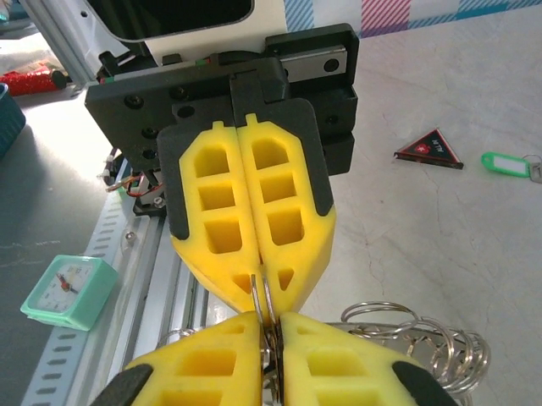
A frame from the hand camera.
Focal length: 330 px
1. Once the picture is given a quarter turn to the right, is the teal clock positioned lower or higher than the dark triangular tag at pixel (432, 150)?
higher
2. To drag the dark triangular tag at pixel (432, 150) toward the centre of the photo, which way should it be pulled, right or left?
left
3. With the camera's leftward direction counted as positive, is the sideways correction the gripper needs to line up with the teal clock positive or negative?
positive
